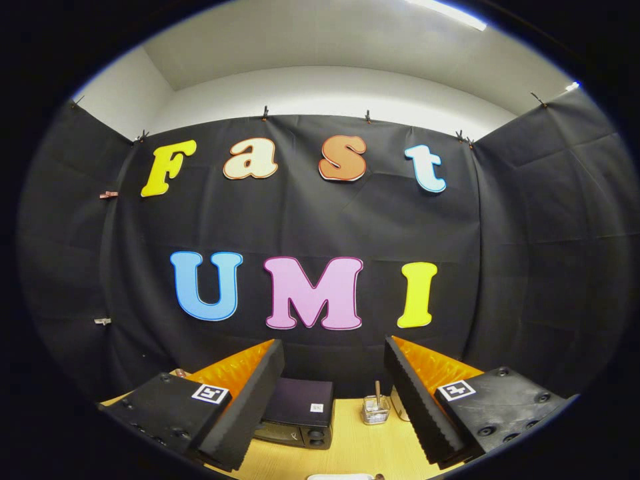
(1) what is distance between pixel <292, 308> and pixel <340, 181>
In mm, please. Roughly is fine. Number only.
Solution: 579
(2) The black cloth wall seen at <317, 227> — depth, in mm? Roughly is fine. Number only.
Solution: 776
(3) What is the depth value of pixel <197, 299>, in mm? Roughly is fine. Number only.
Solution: 735
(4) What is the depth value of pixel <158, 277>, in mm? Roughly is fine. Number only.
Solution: 740
